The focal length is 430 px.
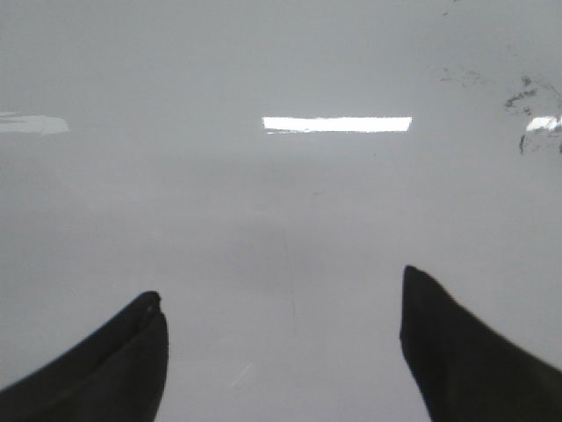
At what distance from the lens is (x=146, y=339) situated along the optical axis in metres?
0.099

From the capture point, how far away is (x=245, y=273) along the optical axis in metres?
0.358

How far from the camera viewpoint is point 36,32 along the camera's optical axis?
1.125ft

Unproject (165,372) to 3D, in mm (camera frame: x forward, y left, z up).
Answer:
(112, 29, -44)

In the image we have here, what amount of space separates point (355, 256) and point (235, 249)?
0.098 meters

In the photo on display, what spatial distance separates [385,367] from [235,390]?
0.129m

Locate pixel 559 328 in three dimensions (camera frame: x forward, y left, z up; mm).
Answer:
(350, -226, -102)

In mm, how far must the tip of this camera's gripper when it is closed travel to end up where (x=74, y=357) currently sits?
54

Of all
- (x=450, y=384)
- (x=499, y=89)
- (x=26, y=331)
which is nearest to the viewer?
(x=450, y=384)

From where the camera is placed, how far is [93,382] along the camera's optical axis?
7.5 cm

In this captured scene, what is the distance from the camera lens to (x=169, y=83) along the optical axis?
34.3cm

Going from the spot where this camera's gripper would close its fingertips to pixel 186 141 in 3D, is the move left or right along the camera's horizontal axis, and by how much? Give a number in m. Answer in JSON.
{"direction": "left", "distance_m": 0.076}

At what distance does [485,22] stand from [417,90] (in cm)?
6.7

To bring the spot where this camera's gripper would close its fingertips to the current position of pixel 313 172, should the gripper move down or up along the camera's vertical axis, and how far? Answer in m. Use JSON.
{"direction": "up", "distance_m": 0.054}

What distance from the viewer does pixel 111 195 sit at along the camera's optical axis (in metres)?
0.357

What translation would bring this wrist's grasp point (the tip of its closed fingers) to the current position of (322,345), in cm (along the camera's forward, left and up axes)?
(24.6, -3.4, -8.8)

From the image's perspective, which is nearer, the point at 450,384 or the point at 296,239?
the point at 450,384

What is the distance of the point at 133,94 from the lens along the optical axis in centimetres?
34.5

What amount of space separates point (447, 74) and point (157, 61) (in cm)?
22.3

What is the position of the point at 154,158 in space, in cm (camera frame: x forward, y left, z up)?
(35.1, 10.0, 3.4)

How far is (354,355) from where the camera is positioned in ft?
1.187

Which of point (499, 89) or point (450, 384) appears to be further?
point (499, 89)

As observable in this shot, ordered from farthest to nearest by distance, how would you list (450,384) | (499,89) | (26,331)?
1. (26,331)
2. (499,89)
3. (450,384)

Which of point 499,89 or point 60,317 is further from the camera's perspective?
point 60,317

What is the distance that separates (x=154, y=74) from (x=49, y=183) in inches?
4.94

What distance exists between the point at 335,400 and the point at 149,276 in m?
0.189

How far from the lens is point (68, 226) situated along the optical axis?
363 millimetres
